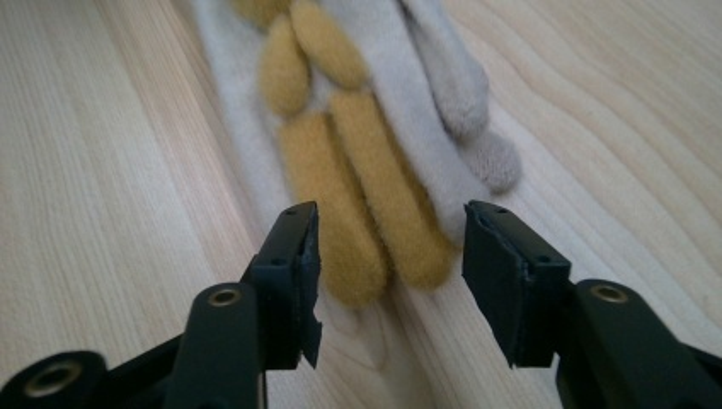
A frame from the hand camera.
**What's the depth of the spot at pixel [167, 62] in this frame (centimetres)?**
Around 16.6 centimetres.

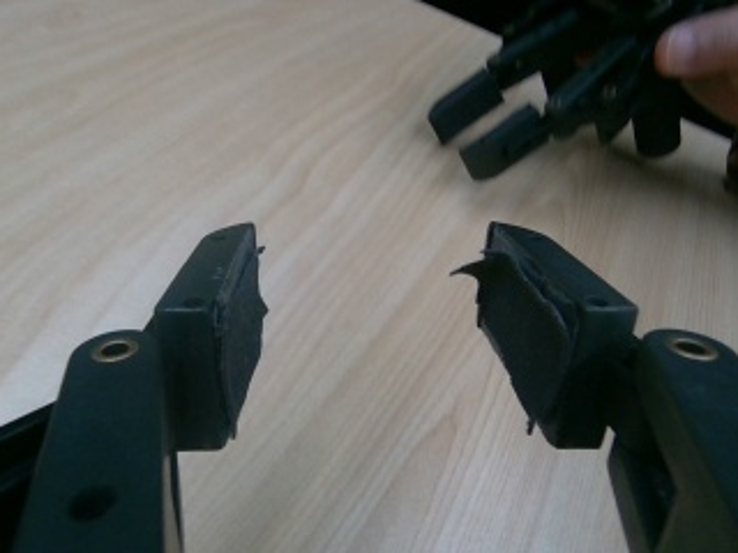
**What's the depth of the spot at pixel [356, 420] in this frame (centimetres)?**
Around 17.0 centimetres.

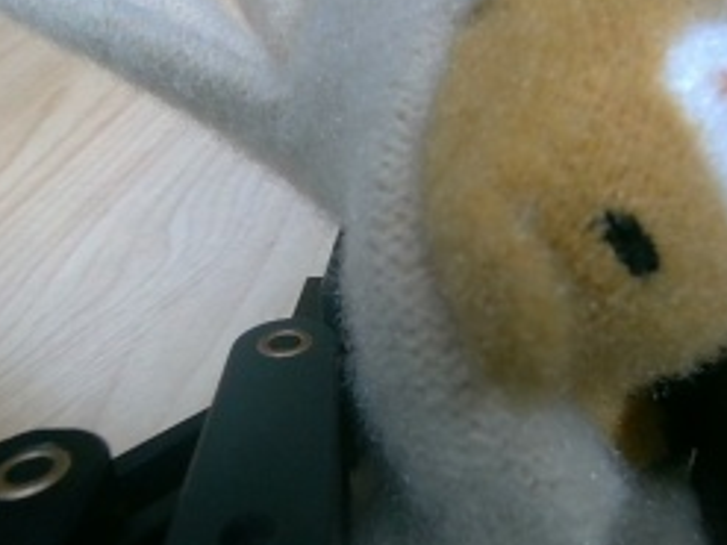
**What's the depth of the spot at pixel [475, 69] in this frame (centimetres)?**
Around 6.3 centimetres.

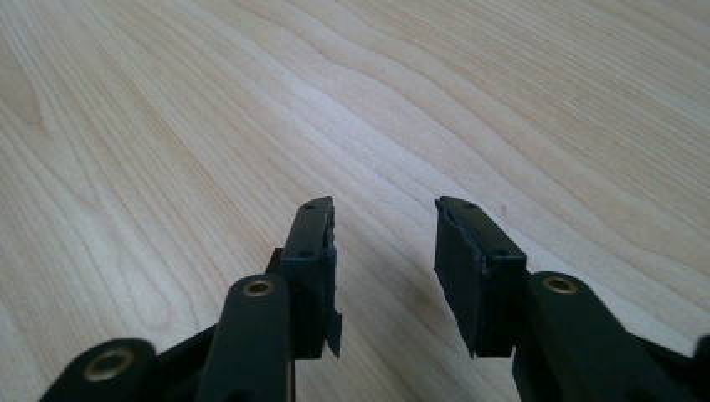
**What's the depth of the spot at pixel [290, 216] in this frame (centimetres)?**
Around 12.7 centimetres.

